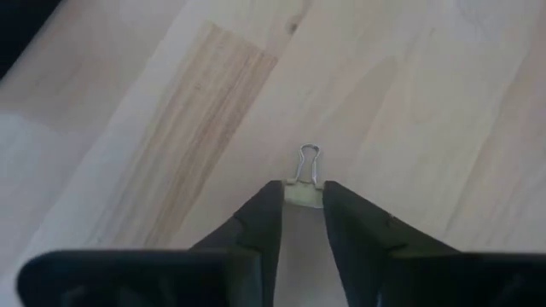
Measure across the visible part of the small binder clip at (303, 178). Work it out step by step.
Real size ≈ 2.3 cm
Opposite edges: (303, 144), (303, 205)
Size in the image = 205 − 144 = 61 px
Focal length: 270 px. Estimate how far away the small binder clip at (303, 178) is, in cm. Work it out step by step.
Depth = focal length × real size ÷ size in the image = 270 × 2.3 ÷ 61 = 10.2 cm
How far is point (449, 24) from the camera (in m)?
0.116
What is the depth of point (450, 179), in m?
0.107
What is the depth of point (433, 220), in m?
0.104
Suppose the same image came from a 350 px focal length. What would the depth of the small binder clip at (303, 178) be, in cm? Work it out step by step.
Depth = focal length × real size ÷ size in the image = 350 × 2.3 ÷ 61 = 13.2 cm
